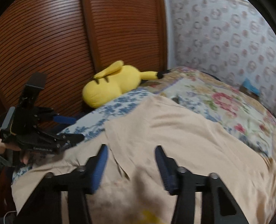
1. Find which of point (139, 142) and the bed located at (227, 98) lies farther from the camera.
bed located at (227, 98)
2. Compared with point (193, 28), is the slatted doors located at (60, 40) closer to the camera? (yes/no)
Yes
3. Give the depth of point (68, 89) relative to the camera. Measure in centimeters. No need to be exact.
63
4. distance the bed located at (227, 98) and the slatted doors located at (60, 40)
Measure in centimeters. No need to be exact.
127
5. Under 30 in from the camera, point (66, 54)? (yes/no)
Yes
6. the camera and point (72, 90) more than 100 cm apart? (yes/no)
No
